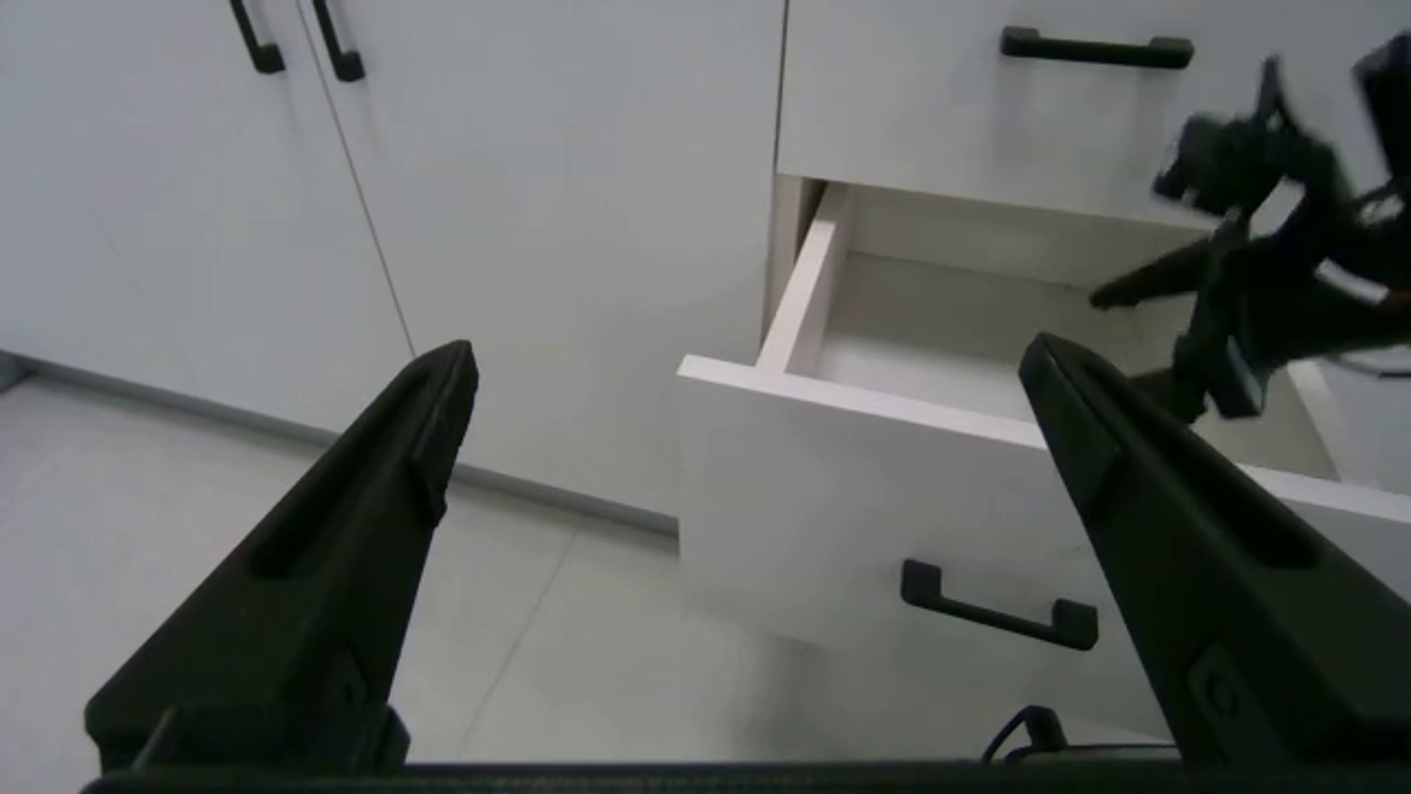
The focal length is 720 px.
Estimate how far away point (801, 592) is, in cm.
44.0
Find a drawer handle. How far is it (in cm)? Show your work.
Pixel: (1169, 54)
Opposite edges: (1001, 42), (1190, 55)
Apparent span = √((1190 - 1001)² + (55 - 42)²) = 189 px
Real span ≈ 10.2 cm
Depth = focal length · real span / apparent span = 720 · 10.2 / 189 = 38.9 cm
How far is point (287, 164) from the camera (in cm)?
65.7
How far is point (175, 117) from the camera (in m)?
0.662
